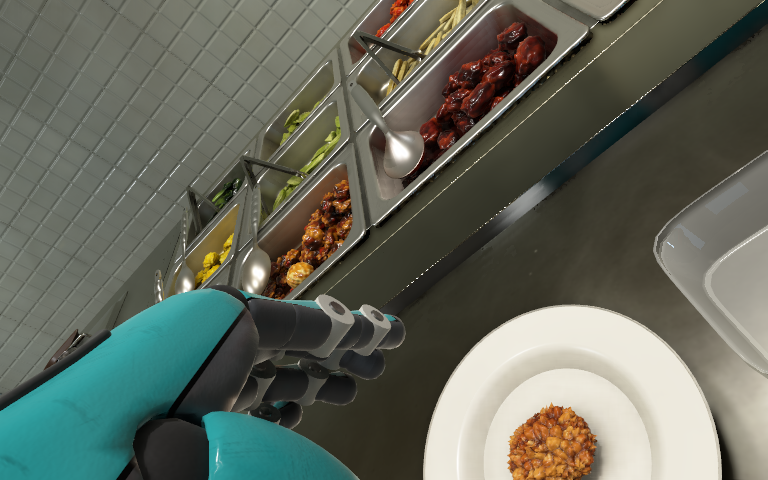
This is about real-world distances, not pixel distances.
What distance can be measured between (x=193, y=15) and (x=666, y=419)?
208.3cm

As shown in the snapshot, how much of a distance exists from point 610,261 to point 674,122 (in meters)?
0.127

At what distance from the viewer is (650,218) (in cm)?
35.7

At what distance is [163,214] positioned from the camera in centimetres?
239.4

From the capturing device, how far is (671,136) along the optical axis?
38.2cm

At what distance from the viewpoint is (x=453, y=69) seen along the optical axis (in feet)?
2.454

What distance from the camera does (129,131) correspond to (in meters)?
2.128

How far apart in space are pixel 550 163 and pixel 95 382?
0.441 m

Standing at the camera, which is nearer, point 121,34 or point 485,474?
point 485,474

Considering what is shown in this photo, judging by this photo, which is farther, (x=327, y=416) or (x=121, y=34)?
(x=121, y=34)

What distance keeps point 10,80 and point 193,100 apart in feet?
2.255

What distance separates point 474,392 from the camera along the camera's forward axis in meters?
0.364

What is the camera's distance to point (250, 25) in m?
1.934

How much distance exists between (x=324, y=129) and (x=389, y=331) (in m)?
0.993

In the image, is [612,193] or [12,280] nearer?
[612,193]

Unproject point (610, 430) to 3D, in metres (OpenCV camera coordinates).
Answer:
(0.135, 0.114, 0.294)

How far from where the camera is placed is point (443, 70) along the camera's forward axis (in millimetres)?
749

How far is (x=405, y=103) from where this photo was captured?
2.539ft

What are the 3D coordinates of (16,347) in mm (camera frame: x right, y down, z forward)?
(-2090, 611, 2798)

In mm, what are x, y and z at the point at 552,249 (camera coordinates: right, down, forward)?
(140, 8, 409)

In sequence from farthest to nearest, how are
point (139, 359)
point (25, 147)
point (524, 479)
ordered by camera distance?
point (25, 147) > point (524, 479) > point (139, 359)

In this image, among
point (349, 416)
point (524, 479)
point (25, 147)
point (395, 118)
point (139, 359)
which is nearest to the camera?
point (139, 359)

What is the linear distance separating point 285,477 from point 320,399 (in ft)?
0.272
